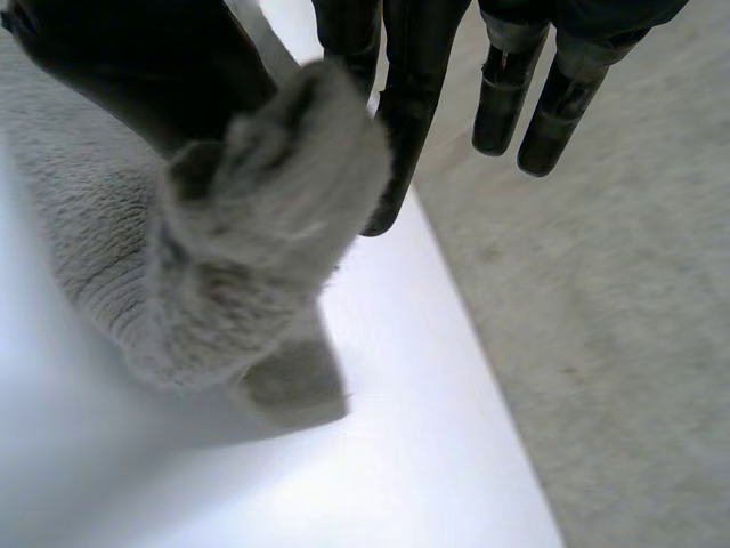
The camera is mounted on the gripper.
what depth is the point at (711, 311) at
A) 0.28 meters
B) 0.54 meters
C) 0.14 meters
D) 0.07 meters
B) 0.54 meters
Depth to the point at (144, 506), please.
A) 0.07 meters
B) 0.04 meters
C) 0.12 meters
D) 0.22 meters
D) 0.22 meters
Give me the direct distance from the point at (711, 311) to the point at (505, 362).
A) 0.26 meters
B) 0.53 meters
A) 0.26 meters
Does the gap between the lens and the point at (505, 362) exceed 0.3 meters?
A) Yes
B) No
A) Yes
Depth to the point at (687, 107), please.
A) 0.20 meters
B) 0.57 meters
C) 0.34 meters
B) 0.57 meters
